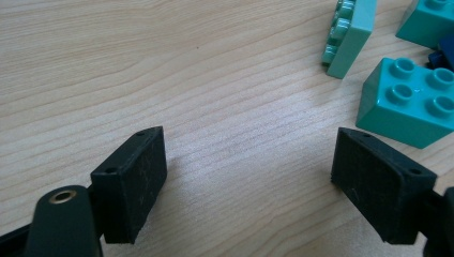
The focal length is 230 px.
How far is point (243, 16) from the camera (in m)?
0.157
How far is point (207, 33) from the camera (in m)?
0.148
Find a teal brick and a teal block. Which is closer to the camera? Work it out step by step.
Teal brick: at (427, 20), depth: about 13.3 cm
Teal block: at (406, 112), depth: about 9.7 cm
Compare the depths: 9.7 < 13.3
Closer to the camera: teal block
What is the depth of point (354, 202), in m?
0.078
